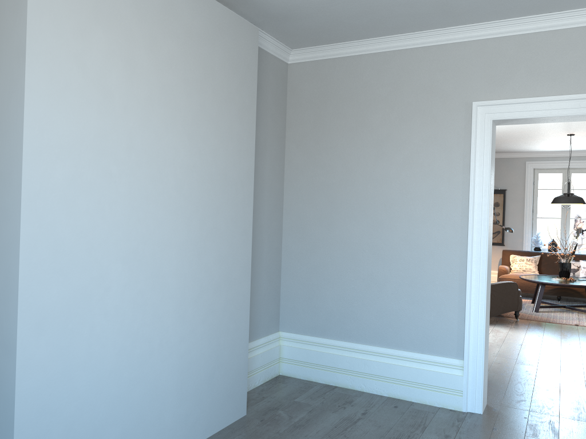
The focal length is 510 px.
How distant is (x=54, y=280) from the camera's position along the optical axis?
210 centimetres

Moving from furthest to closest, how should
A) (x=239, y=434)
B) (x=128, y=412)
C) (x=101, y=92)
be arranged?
(x=239, y=434) > (x=128, y=412) > (x=101, y=92)

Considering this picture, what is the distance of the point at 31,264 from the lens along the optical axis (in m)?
2.00

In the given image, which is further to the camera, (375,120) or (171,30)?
(375,120)

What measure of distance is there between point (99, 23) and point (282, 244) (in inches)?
97.9

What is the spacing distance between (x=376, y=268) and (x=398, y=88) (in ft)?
4.57

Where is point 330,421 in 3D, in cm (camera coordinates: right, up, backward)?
(25, -136, -335)

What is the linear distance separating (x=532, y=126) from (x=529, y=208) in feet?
10.6

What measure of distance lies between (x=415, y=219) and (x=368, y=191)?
0.43 metres

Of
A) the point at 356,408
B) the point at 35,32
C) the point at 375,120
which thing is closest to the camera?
the point at 35,32

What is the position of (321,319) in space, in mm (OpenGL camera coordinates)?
(233, -852, -4169)

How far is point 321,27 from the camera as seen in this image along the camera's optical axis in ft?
12.2

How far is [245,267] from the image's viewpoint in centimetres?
336

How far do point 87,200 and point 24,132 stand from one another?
40cm

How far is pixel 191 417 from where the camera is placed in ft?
9.55

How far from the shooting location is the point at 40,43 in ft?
6.59

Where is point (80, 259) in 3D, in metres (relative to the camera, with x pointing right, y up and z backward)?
(-0.92, -0.19, -2.20)

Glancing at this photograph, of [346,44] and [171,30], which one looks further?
[346,44]

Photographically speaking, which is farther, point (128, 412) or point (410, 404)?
point (410, 404)

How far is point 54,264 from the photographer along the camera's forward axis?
6.86 feet

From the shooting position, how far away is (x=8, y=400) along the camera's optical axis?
1978mm

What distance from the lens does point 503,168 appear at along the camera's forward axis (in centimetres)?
1023

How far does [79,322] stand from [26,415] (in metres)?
0.41
